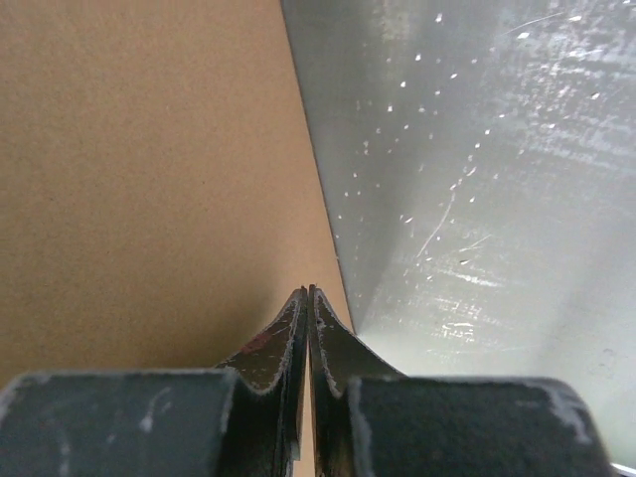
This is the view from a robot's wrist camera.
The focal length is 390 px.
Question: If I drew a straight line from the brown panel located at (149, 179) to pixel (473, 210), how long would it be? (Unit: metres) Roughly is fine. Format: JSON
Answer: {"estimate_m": 0.15}

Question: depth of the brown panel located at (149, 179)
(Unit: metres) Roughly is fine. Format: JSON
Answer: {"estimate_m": 0.10}

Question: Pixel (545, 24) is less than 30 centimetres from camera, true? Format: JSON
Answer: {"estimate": true}

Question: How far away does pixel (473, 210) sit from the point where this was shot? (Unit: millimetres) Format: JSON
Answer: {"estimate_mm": 191}

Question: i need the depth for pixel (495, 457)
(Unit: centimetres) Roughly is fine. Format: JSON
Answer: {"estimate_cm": 3}

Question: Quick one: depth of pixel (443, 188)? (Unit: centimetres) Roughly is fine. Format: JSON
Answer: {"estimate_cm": 19}

